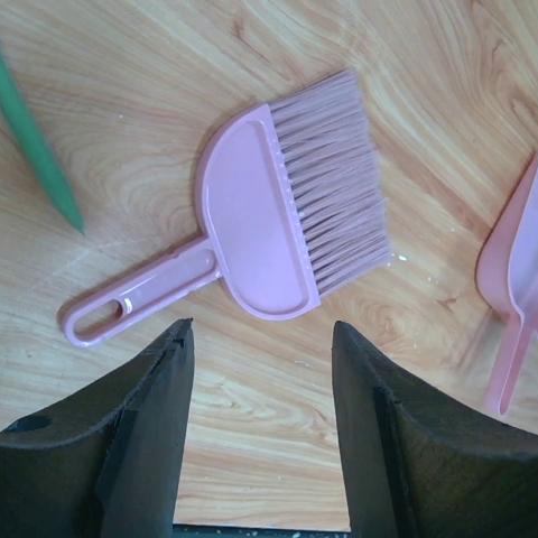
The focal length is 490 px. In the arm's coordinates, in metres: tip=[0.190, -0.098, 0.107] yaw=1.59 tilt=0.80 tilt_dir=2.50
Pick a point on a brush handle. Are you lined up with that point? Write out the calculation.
Brush handle: at (145, 291)
Spot straight below the gripper: (146, 256)
Offset right in the picture: about -0.002 m
Offset up in the picture: about -0.017 m
Picture right, in the arm's axes = (cos(yaw), sin(yaw)) = (cos(1.59), sin(1.59)) = (-0.019, 1.000)
Picture up, in the arm's axes = (-sin(yaw), cos(yaw)) = (-1.000, -0.019)
Move = offset right * picture right + offset up * picture up = -0.002 * (-0.019, 1.000) + (-0.017) * (-1.000, -0.019) = (0.017, -0.002) m
New position = tip + move = (0.190, -0.098) + (0.017, -0.002) = (0.207, -0.100) m
Distance to move = sqrt(0.017^2 + (-0.002)^2) = 0.017 m
Lined up (within 0.02 m)? 0.017 < 0.02, so yes
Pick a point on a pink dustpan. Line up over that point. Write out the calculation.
Pink dustpan: at (534, 252)
Spot straight below the gripper: (146, 256)
Offset right in the picture: about 0.347 m
Offset up in the picture: about -0.041 m
Picture right, in the arm's axes = (cos(yaw), sin(yaw)) = (cos(1.59), sin(1.59)) = (-0.019, 1.000)
Picture up, in the arm's axes = (-sin(yaw), cos(yaw)) = (-1.000, -0.019)
Move = offset right * picture right + offset up * picture up = 0.347 * (-0.019, 1.000) + (-0.041) * (-1.000, -0.019) = (0.034, 0.348) m
New position = tip + move = (0.190, -0.098) + (0.034, 0.348) = (0.224, 0.250) m
Distance to move = sqrt(0.034^2 + 0.348^2) = 0.350 m
Lined up before the move (within 0.02 m)? 0.350 >= 0.02, so no
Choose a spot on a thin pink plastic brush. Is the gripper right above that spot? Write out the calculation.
Thin pink plastic brush: at (289, 198)
Spot straight below the gripper: (146, 256)
Offset right in the picture: about 0.078 m
Offset up in the picture: about 0.023 m
Picture right, in the arm's axes = (cos(yaw), sin(yaw)) = (cos(1.59), sin(1.59)) = (-0.019, 1.000)
Picture up, in the arm's axes = (-sin(yaw), cos(yaw)) = (-1.000, -0.019)
Move = offset right * picture right + offset up * picture up = 0.078 * (-0.019, 1.000) + 0.023 * (-1.000, -0.019) = (-0.024, 0.078) m
New position = tip + move = (0.190, -0.098) + (-0.024, 0.078) = (0.166, -0.020) m
Distance to move = sqrt((-0.024)^2 + 0.078^2) = 0.082 m
Lined up (within 0.02 m)? 0.082 >= 0.02, so no
